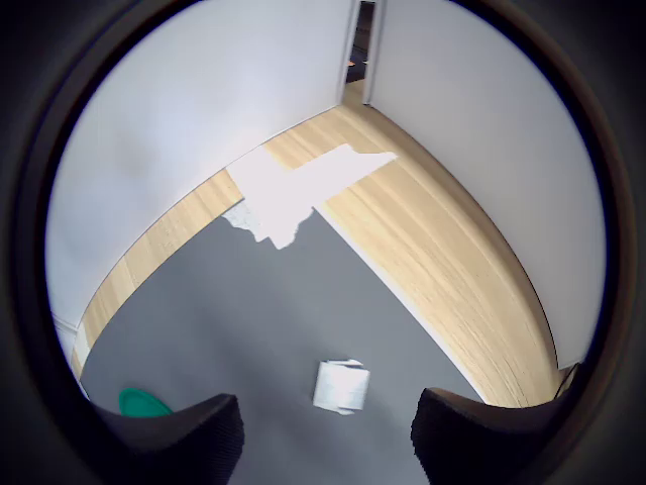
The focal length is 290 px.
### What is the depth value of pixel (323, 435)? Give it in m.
0.122

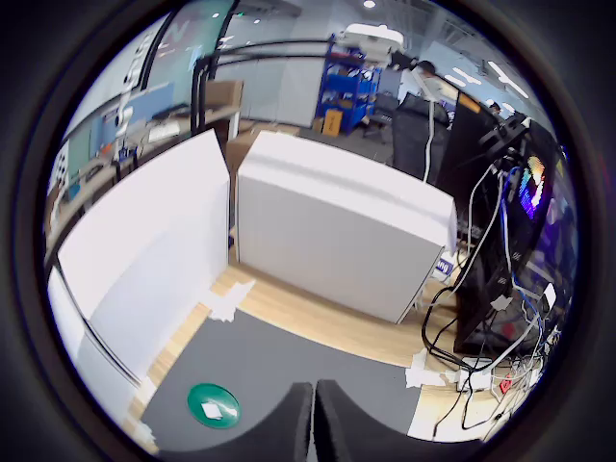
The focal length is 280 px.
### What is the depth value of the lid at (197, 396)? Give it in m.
0.290

